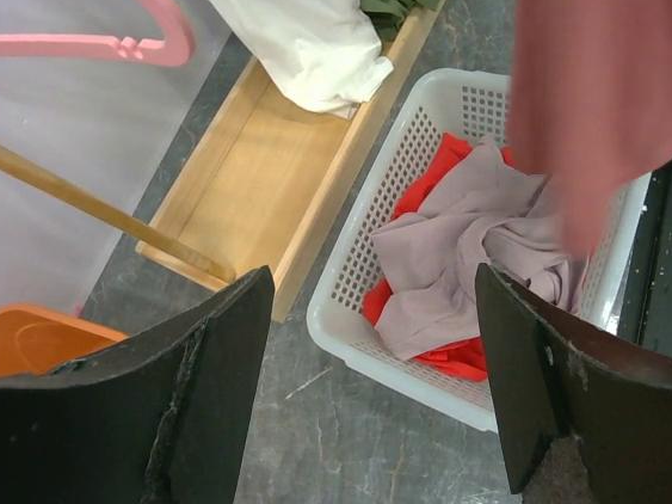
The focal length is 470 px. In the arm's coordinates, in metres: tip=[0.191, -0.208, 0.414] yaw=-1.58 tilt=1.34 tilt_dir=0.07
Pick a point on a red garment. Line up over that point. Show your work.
Red garment: at (457, 360)
Going straight down, the gripper lands at: (489, 392)
Error right in the image ≈ -0.026 m
Error up in the image ≈ 0.030 m
Image right, in the arm's axes = (cos(yaw), sin(yaw)) = (cos(-1.58), sin(-1.58)) = (-0.009, -1.000)
Image up, in the arm's axes = (-sin(yaw), cos(yaw)) = (1.000, -0.009)
Move = error right · image right + error up · image up = -0.026 · (-0.009, -1.000) + 0.030 · (1.000, -0.009) = (0.030, 0.026) m
New position = tip + move = (0.191, -0.208) + (0.030, 0.026) = (0.221, -0.182) m
Distance to move = √(0.030² + 0.026²) = 0.040 m
Already lined up (within 0.02 m)? 0.040 ≥ 0.02, so no
